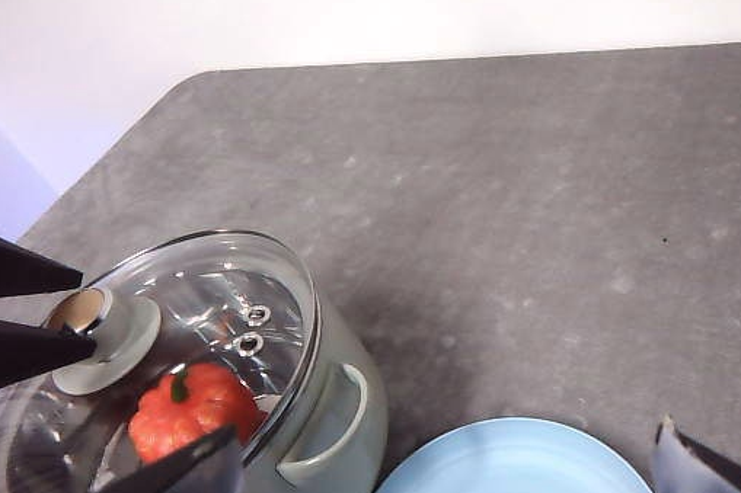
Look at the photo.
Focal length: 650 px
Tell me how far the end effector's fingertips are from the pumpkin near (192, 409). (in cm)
33.2 centimeters

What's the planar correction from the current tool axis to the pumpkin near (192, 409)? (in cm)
left by 16.3 centimeters; down by 13.6 centimeters

